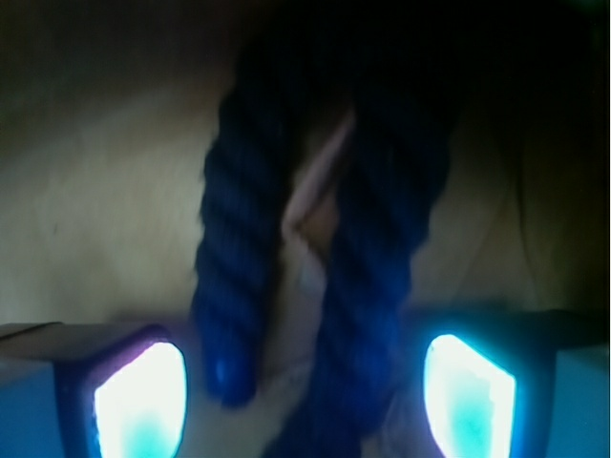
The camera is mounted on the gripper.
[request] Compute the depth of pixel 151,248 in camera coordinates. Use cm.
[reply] 9.1
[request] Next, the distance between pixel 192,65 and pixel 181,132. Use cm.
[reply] 1.8
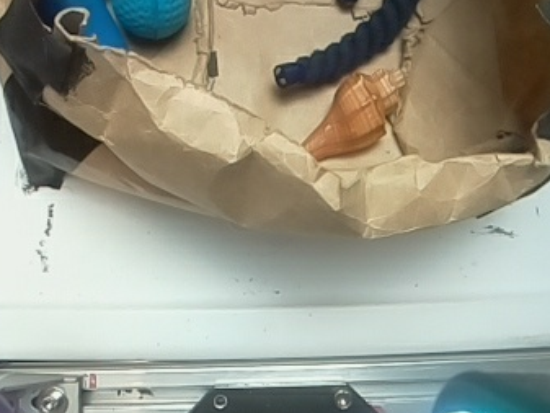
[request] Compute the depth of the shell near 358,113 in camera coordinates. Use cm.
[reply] 26.8
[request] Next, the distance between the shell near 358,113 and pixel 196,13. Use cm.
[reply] 10.0
